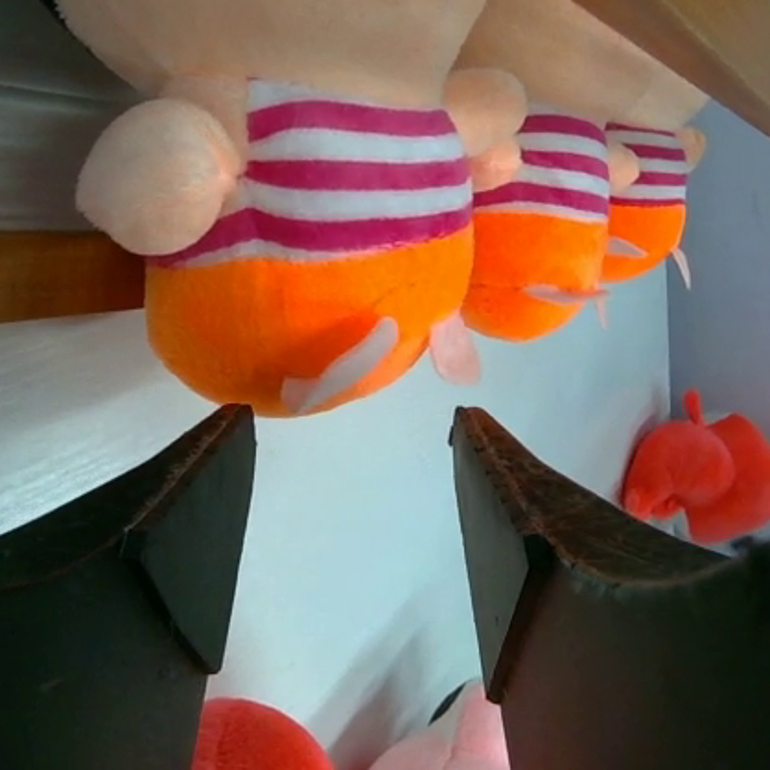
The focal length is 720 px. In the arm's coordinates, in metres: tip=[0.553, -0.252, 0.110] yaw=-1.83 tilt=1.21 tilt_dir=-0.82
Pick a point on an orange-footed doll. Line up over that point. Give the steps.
Orange-footed doll: at (288, 179)
Where the gripper would land: (307, 414)
Gap right in the picture ≈ -0.014 m
Gap up in the picture ≈ 0.047 m
Picture right, in the arm's axes = (cos(yaw), sin(yaw)) = (cos(-1.83), sin(-1.83)) = (-0.256, -0.967)
Picture up, in the arm's axes = (-sin(yaw), cos(yaw)) = (0.967, -0.256)
Move = gap right × picture right + gap up × picture up = -0.014 × (-0.256, -0.967) + 0.047 × (0.967, -0.256) = (0.049, 0.002) m
Target = tip + move = (0.553, -0.252) + (0.049, 0.002) = (0.602, -0.250) m
Length of the move = √(0.049² + 0.002²) = 0.049 m
Lined up before moving (within 0.02 m)? 0.049 ≥ 0.02, so no
